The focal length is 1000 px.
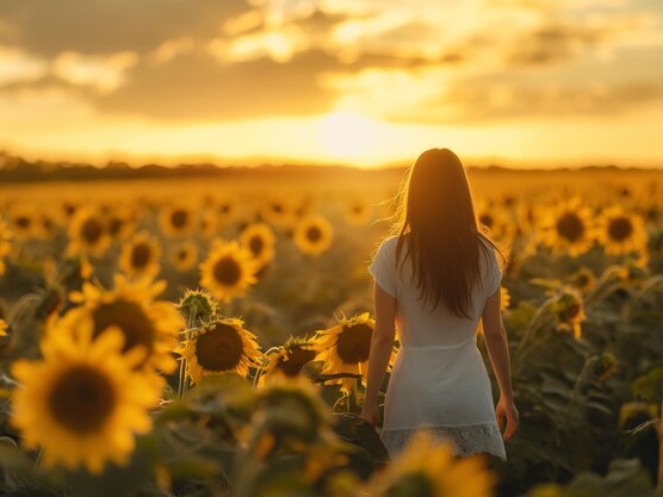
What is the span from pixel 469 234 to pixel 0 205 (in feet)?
65.8

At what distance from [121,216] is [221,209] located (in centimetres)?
189

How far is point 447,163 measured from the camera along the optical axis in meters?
4.27

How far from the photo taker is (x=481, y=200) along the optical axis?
16.6 meters

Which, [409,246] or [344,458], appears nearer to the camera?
[344,458]

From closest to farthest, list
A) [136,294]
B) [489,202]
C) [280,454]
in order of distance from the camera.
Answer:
[280,454], [136,294], [489,202]

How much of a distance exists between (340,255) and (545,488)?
46.6 ft

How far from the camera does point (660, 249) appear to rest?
969 centimetres

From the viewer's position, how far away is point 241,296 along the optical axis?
28.7 ft

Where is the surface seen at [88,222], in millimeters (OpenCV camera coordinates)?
(-3229, -349, 13375)

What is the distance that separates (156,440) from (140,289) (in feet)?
2.22

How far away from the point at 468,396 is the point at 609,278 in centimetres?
386

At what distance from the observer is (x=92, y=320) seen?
271 cm

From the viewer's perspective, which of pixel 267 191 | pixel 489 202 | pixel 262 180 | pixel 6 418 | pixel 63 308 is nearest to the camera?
pixel 6 418

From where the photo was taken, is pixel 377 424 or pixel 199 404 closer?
pixel 199 404

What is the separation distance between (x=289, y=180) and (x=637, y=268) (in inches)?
2206

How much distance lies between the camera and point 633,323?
8978 mm

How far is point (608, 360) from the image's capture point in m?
6.00

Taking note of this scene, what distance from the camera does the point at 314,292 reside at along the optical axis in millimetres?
11993

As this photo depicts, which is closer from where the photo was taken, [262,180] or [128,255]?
[128,255]

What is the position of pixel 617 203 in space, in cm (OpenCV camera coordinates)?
(487, -77, 1713)

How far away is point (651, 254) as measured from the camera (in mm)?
9868

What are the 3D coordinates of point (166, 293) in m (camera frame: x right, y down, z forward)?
(-2.12, 0.58, 12.89)
